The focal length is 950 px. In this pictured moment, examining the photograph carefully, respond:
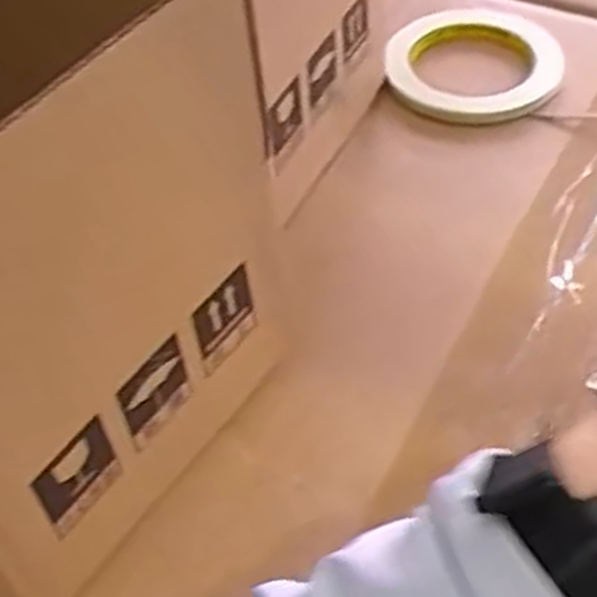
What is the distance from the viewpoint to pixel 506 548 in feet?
0.736

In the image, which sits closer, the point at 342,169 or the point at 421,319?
the point at 421,319

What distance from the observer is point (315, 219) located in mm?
500

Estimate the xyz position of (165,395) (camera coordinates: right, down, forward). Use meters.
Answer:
(-0.051, 0.038, 0.372)

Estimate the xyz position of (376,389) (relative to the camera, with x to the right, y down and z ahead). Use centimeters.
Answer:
(3.6, 4.3, 43.8)

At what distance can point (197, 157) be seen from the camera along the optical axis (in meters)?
0.326

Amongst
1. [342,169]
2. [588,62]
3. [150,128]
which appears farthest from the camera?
[588,62]

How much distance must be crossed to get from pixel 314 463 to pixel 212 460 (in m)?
0.045

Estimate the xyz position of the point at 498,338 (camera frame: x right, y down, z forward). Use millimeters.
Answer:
(98, 20, 458)

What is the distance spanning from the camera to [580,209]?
51.1 centimetres

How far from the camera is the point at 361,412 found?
0.430 m

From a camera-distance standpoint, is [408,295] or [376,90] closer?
[408,295]

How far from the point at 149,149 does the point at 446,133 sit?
30.1 cm

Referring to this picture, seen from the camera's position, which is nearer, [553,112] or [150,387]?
[150,387]

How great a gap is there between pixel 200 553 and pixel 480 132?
1.019 ft

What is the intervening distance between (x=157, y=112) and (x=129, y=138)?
12 millimetres

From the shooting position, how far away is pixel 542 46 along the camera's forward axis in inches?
23.99

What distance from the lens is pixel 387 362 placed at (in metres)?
0.446

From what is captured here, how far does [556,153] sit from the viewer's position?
55.2cm

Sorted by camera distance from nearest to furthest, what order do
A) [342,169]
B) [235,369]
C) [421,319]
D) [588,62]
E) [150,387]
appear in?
[150,387]
[235,369]
[421,319]
[342,169]
[588,62]

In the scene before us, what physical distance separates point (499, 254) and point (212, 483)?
0.653 feet

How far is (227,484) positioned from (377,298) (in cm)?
12.1

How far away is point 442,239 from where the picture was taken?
0.502m
